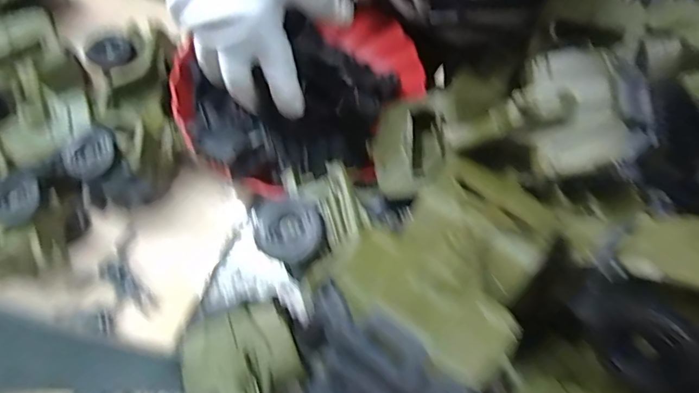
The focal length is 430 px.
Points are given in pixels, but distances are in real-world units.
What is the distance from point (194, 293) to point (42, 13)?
32.7 cm

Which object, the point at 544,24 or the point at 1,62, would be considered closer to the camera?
the point at 544,24

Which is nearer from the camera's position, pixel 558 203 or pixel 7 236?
pixel 558 203

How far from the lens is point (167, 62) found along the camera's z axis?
0.427 metres

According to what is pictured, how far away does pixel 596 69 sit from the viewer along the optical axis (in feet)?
0.875

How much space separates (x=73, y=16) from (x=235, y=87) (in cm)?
35.0

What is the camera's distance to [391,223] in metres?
0.351

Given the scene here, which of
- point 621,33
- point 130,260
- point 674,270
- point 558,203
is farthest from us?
point 130,260

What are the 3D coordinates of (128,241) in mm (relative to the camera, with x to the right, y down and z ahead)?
(-211, 43, 414)

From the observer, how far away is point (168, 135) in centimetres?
40.7

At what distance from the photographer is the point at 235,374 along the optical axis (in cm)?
29.4

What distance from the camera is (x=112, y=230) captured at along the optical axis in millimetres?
411

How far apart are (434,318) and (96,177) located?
12.44 inches

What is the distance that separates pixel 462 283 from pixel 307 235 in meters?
0.110

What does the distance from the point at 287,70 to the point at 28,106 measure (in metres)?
0.251

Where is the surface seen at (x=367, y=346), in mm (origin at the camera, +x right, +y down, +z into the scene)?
(7, 59, 172)

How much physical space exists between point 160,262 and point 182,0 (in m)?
0.239

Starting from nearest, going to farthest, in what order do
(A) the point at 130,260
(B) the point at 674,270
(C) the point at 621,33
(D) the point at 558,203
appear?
1. (B) the point at 674,270
2. (D) the point at 558,203
3. (C) the point at 621,33
4. (A) the point at 130,260

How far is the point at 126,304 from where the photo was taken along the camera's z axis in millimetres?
387

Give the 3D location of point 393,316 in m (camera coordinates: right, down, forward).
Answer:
(0.018, 0.049, 0.178)

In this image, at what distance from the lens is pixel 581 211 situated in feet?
0.951

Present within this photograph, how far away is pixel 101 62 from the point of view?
406mm

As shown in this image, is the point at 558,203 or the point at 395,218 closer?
the point at 558,203
